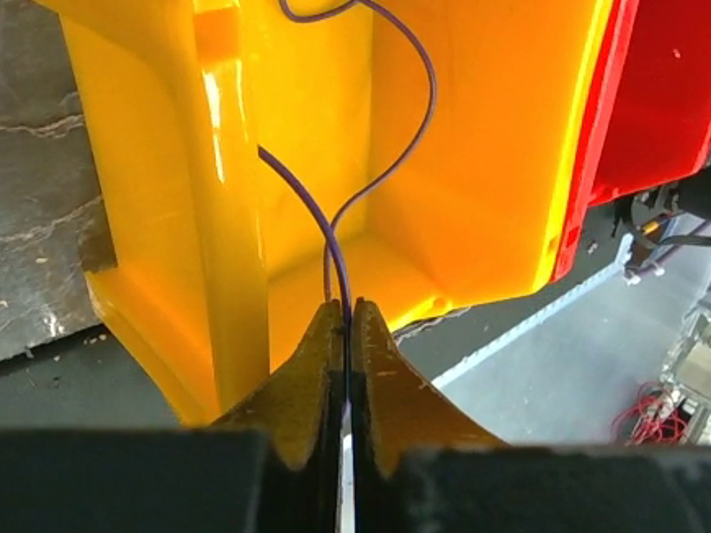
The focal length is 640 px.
Q: Depth of the yellow bin near [528, 165] minus depth of the spot at pixel [141, 164]? Don't guess: give "can't see it" if it isn't shown.
A: 1.7 inches
Q: What's the depth of the spot at pixel [5, 56] in this frame?
A: 5.5 inches
